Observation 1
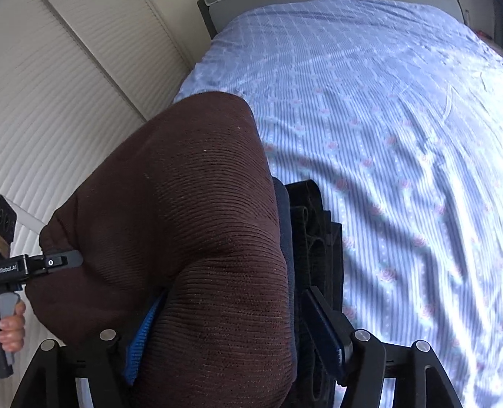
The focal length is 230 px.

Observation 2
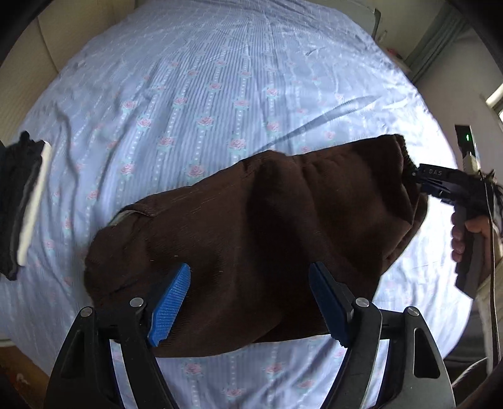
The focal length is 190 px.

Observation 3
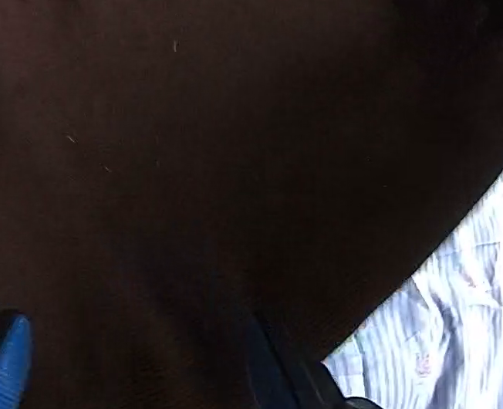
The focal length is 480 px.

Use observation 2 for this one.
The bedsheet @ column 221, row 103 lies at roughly 0.28 m from the camera.
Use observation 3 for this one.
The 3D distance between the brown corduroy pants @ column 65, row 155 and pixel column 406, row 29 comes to 0.15 m.
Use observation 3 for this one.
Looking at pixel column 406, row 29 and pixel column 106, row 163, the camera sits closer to pixel column 106, row 163.
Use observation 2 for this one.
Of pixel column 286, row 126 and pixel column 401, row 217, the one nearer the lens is pixel column 401, row 217.
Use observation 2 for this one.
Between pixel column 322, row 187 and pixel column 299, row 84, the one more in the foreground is pixel column 322, row 187.
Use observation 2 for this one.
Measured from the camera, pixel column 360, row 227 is 0.21 m away.
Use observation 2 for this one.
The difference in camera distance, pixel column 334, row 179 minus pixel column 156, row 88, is -0.05 m.
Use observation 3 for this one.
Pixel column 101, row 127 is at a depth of 0.15 m.
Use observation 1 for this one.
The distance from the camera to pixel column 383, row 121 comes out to 0.34 m.
